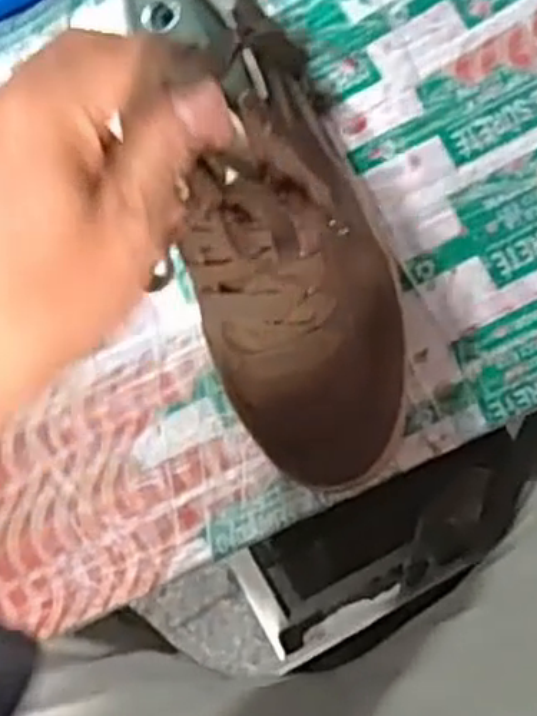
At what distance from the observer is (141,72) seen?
0.981 feet

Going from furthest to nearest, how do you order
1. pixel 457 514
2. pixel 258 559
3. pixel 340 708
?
pixel 258 559
pixel 457 514
pixel 340 708

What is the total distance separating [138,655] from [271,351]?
0.231 metres

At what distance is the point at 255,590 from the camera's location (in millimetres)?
1142

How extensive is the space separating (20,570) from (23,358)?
0.291m

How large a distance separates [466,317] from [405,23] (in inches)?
6.18

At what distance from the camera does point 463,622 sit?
503mm

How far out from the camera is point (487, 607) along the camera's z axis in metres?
0.502

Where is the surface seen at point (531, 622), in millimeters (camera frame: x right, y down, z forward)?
(130, 129, 488)

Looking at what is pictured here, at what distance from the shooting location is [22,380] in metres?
0.275

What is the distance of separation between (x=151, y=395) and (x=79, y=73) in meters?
0.255

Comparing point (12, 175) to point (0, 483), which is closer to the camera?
point (12, 175)

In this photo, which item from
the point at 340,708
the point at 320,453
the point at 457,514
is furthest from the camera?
the point at 457,514

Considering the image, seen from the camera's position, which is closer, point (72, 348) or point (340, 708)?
point (72, 348)

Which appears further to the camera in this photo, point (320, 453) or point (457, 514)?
point (457, 514)

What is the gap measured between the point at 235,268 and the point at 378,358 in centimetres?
8.5

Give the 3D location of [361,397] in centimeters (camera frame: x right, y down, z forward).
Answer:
(4.4, 1.8, 45.6)

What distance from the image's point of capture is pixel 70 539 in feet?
1.738

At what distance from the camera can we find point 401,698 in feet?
1.616

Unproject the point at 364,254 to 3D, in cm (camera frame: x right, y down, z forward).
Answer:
(4.6, -5.0, 45.8)

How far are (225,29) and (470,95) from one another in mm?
138

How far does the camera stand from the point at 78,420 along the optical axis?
52.6cm

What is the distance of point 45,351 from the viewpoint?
10.91 inches
